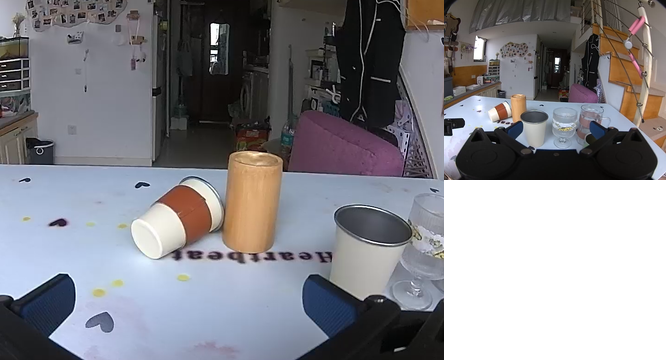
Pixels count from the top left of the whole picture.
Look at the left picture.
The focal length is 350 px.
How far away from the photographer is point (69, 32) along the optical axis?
256.7 centimetres

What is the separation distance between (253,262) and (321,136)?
41.57 inches

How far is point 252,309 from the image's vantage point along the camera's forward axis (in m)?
0.34

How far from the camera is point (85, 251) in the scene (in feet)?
1.37

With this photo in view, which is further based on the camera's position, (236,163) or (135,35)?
(135,35)

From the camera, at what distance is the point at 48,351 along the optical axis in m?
0.06

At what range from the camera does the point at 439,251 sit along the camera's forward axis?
0.997ft

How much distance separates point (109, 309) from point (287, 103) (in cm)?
274.6

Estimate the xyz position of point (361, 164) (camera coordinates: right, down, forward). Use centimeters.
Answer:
(45.2, -5.4, 105.3)

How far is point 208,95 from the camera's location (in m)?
4.62

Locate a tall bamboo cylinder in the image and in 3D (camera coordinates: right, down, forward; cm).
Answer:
[252, 204], at (3.8, 3.1, 42.5)

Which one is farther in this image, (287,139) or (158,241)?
(287,139)

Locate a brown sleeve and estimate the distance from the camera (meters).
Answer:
[189,215], 0.421 meters

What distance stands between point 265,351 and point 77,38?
296.7cm

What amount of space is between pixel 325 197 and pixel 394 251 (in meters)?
0.37

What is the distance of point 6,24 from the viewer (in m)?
2.45

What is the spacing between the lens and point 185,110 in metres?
4.53

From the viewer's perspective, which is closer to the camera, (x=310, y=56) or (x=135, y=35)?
(x=310, y=56)

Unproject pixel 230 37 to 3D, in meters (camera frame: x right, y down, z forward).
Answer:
(0.150, -1.955, 4.457)
